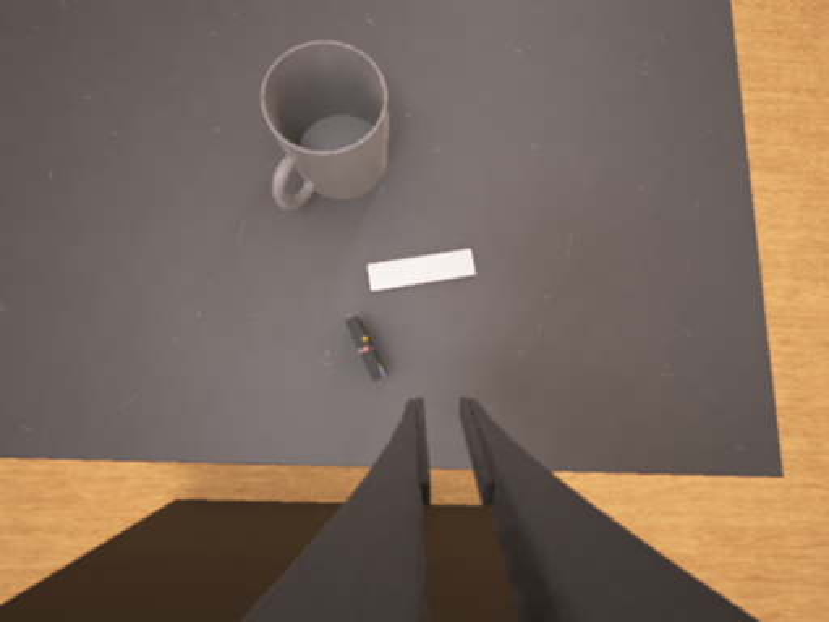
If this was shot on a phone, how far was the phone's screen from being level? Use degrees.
8
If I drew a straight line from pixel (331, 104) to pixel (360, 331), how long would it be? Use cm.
22.2
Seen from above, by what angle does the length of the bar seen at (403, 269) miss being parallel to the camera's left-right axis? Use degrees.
10
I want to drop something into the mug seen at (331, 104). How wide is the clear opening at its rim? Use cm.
9.2
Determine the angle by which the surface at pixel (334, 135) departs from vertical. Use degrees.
90
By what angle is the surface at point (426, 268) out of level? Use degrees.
0
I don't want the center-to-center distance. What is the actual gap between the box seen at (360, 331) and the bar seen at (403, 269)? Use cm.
3.0
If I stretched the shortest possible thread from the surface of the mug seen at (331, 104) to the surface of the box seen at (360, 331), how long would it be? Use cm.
10.9
